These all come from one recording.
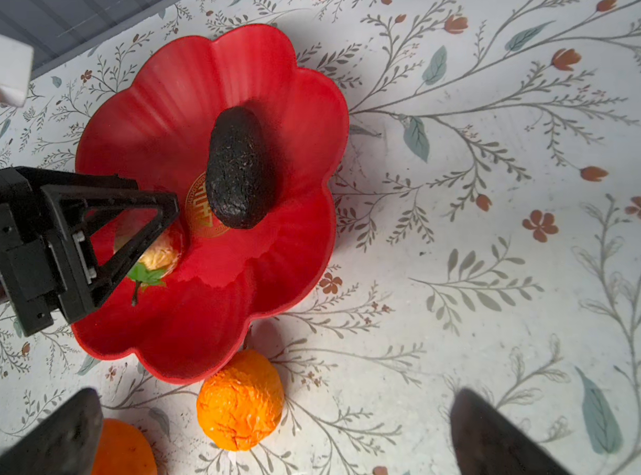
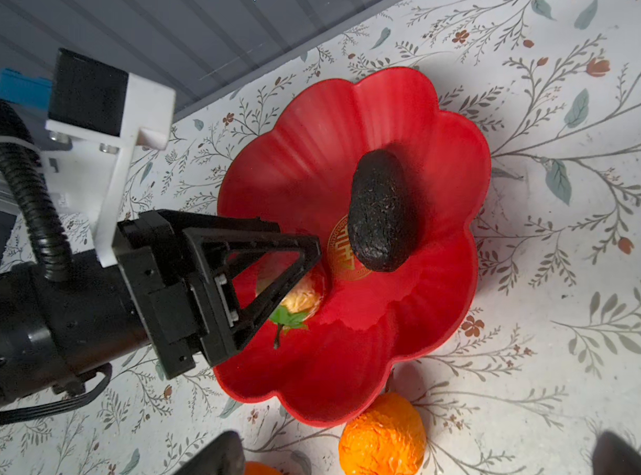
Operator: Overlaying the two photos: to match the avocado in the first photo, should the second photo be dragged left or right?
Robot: left
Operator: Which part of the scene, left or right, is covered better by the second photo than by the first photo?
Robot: left
